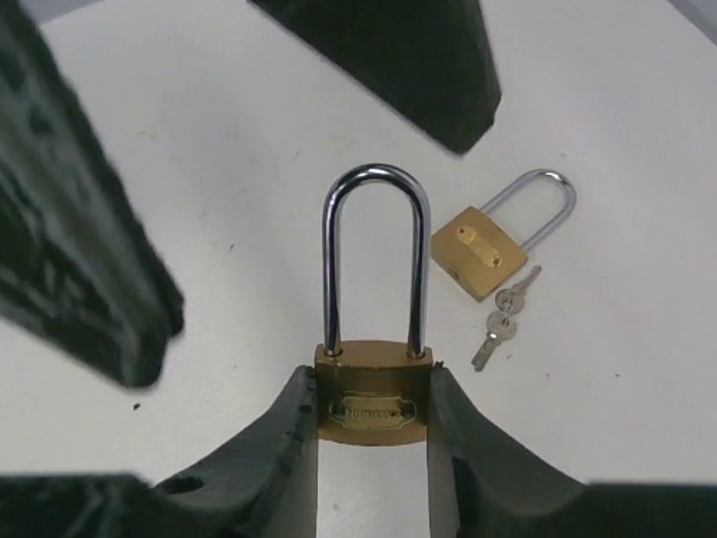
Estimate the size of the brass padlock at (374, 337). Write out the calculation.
Actual size ~ 6.9 cm
Edges: (374, 165), (374, 444)
Size in pixels = 444 - 165 = 279 px
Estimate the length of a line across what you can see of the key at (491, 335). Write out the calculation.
Actual size ~ 3.6 cm
Edges: (475, 353), (511, 315)
Size in pixels = sqrt((511 - 475)**2 + (353 - 315)**2) = 52 px
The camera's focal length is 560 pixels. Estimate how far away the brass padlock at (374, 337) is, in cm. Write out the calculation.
Distance = focal length * actual size / size in pixels = 560 * 6.9 / 279 = 13.8 cm
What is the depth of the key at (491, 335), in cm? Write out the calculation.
Distance = focal length * actual size / size in pixels = 560 * 3.6 / 52 = 38.8 cm
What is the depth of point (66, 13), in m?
0.493
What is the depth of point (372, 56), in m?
0.122
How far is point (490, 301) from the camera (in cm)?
38.1
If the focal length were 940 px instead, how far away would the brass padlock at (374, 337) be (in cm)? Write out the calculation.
Distance = focal length * actual size / size in pixels = 940 * 6.9 / 279 = 23.2 cm
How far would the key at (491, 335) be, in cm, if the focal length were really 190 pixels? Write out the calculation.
Distance = focal length * actual size / size in pixels = 190 * 3.6 / 52 = 13.2 cm
